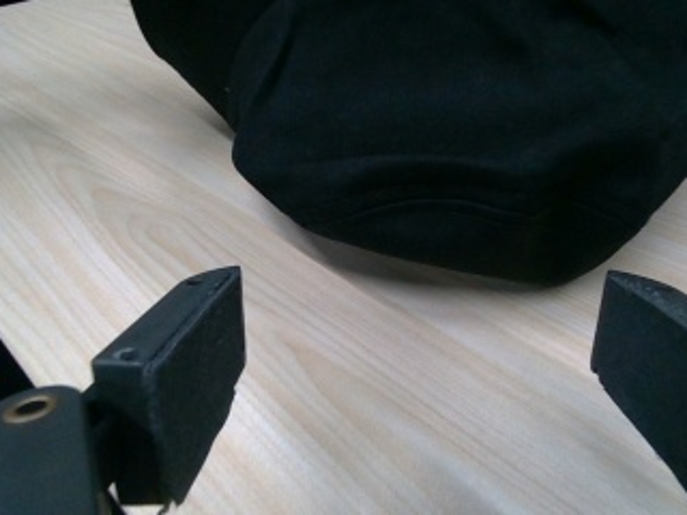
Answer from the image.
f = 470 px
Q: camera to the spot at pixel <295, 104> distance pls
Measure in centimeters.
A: Looks like 16.5 cm.
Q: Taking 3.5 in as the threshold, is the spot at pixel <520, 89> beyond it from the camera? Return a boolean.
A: True
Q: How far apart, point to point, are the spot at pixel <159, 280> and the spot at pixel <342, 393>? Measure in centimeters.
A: Estimated: 9.6 cm.
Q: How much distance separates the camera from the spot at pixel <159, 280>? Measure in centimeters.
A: That's 19.9 cm.
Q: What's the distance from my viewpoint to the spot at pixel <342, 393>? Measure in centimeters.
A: 15.3 cm or so.
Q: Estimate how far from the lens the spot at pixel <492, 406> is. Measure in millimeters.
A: Looks like 144 mm.
